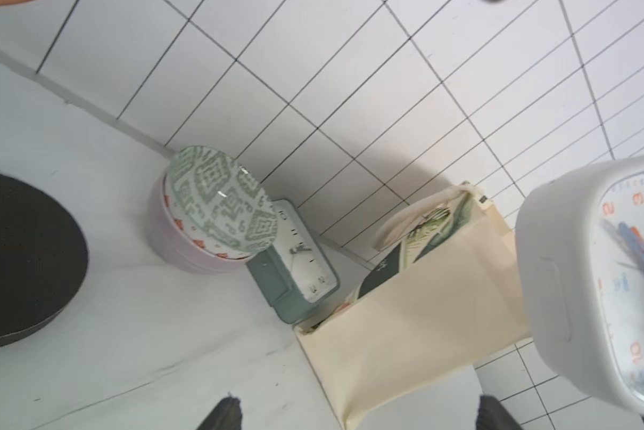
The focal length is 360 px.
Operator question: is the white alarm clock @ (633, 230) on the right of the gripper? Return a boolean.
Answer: true
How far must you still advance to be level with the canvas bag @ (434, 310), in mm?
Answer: roughly 237 mm
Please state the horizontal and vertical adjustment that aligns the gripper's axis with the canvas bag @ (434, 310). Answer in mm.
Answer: 90 mm right / 178 mm down
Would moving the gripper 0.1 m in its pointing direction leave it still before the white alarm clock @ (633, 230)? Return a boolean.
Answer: false
